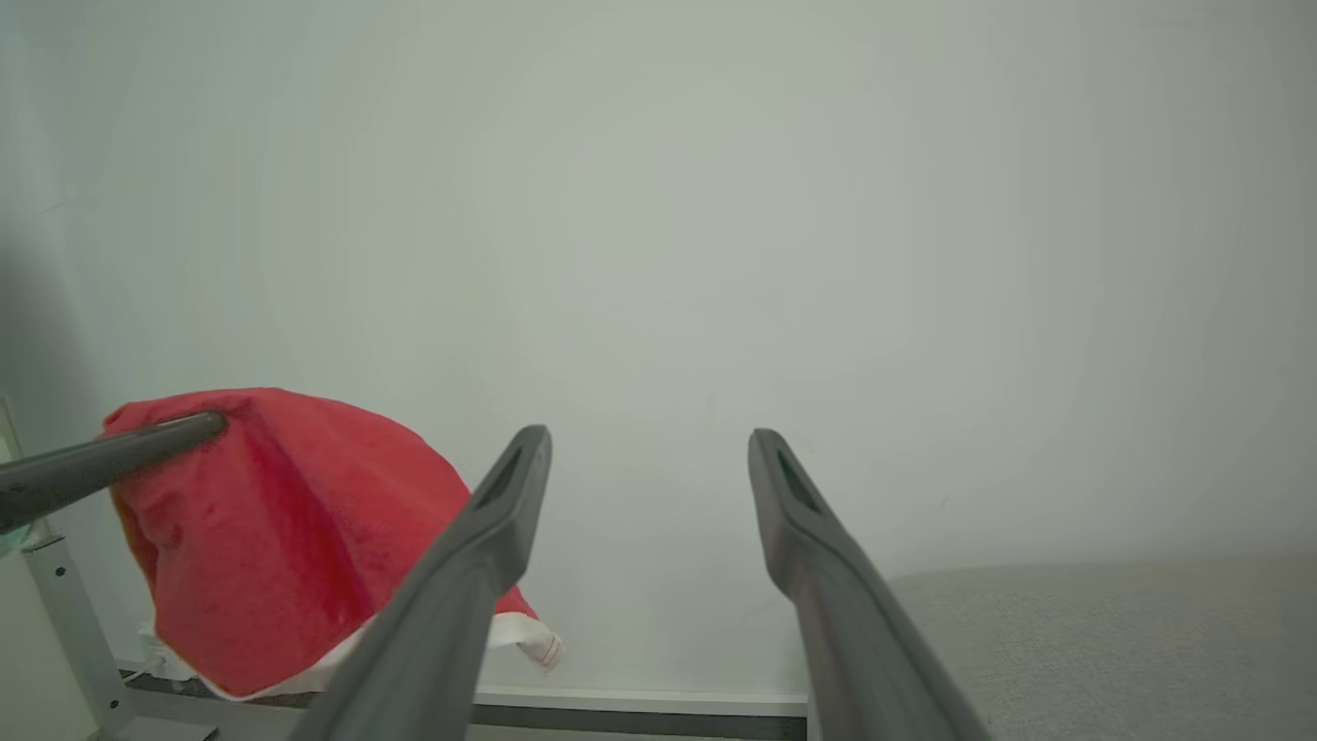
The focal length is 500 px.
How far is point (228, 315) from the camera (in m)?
0.68
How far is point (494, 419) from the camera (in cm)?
64.7
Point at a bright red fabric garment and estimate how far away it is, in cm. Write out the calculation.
Location: (285, 521)
Opposite edges: (256, 389), (339, 642)
Size in pixels = √((339 - 256)² + (642 - 389)²) = 266 px
Actual size ≈ 11.7 cm
Depth = focal length × actual size / size in pixels = 500 × 11.7 / 266 = 22.0 cm
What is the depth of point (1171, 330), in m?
0.49
